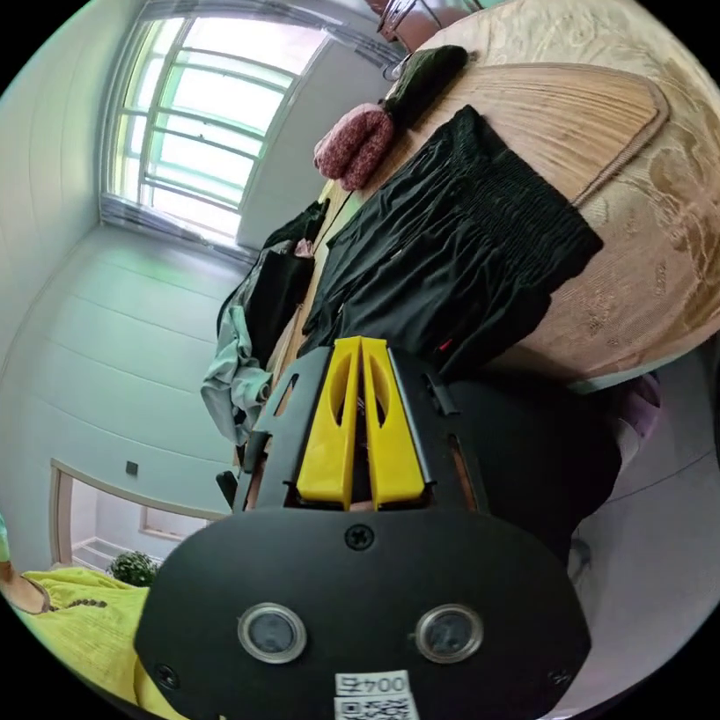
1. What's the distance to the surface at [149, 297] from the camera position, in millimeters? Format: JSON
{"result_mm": 2596}
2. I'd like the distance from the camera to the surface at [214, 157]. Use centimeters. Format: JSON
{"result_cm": 223.9}
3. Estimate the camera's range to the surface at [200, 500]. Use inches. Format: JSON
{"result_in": 83.8}
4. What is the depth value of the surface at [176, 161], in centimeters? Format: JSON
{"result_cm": 215.6}
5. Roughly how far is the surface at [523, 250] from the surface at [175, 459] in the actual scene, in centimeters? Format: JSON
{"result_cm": 316.7}
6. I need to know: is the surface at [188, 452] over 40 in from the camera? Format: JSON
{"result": true}
